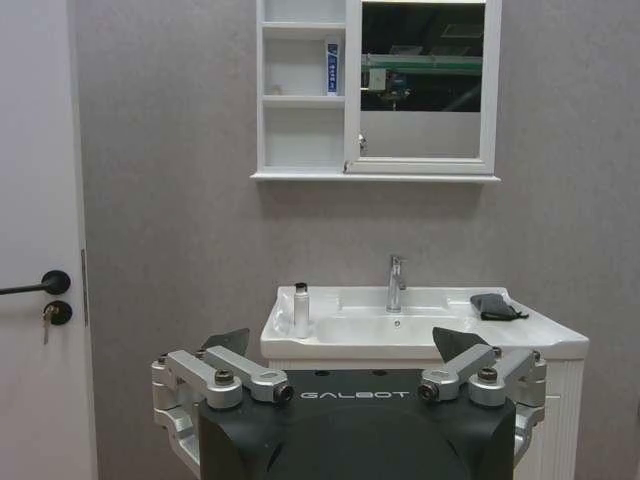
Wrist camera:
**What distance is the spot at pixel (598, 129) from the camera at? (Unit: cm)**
130.9 centimeters.

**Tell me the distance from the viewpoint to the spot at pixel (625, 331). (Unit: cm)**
138.2 centimeters.

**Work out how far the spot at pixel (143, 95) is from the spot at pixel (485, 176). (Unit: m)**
1.136 meters.

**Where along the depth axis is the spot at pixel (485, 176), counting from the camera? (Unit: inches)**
48.1 inches.

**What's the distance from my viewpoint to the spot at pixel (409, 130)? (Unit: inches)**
48.4 inches.

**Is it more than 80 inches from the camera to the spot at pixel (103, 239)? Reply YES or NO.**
NO.

